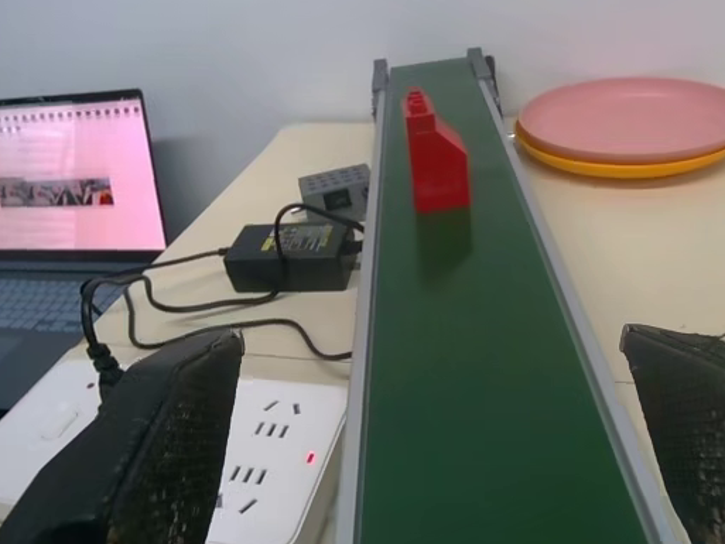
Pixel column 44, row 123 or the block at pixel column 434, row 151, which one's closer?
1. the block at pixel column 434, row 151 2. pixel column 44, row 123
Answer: 1
